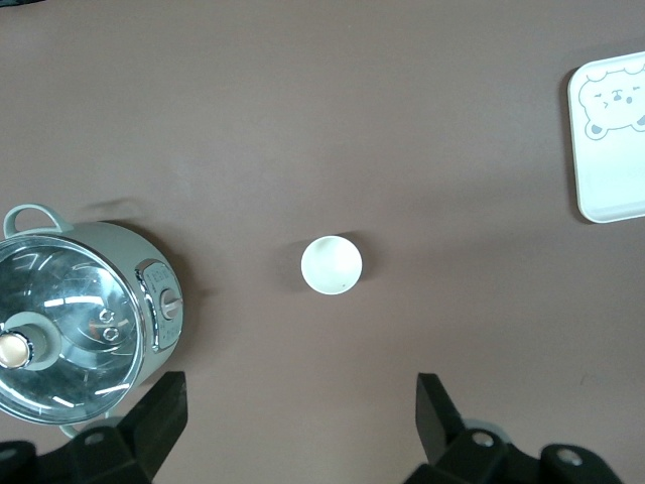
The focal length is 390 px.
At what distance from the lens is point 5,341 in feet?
1.332

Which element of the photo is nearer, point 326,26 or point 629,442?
point 326,26

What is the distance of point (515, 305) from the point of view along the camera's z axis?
0.582m

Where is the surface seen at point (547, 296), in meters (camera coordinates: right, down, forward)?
(0.331, 0.075, 0.579)

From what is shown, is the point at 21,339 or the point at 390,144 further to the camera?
the point at 390,144

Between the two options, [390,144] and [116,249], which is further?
[390,144]

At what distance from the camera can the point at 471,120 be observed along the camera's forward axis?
0.548 metres

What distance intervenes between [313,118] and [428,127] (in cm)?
16.3

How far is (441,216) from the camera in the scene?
1.862 feet

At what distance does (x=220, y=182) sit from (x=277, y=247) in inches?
5.01

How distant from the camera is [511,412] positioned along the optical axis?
0.605 m

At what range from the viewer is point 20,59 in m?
0.556

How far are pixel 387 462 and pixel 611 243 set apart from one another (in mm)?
477

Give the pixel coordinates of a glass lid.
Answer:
[72,314]

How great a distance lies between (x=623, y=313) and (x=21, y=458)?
0.711 meters

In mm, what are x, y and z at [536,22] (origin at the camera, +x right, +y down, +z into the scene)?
(288, -305, 528)

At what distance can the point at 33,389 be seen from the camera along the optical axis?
0.498 metres

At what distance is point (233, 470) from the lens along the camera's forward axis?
2.086 feet
